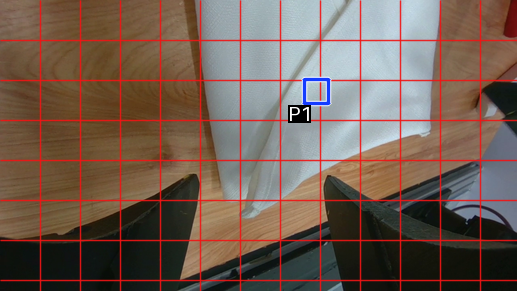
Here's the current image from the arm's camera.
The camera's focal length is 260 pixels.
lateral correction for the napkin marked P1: Right by 4.0 centimeters
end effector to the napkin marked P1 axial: 7.6 centimeters
